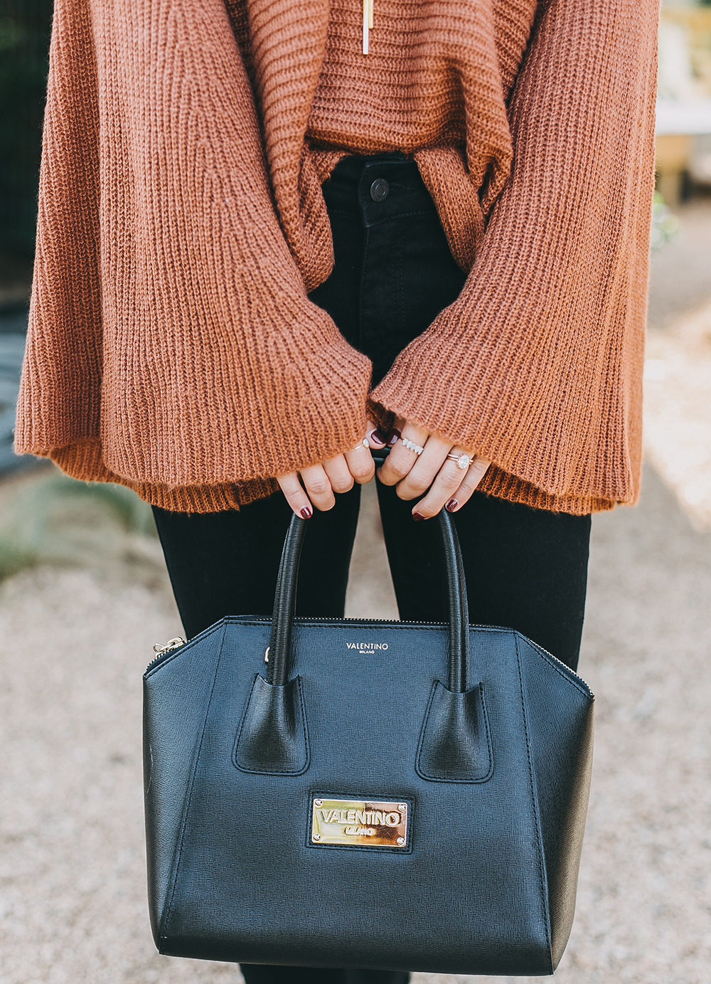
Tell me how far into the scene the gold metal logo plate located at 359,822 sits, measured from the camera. 78.8 cm.
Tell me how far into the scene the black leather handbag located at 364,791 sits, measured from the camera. 78.9 cm.
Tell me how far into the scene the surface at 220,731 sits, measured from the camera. 80.6 cm.
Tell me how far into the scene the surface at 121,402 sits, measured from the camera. 82.2 cm.
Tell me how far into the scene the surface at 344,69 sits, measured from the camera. 81.1 cm.
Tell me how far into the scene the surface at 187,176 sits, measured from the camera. 75.7 cm.
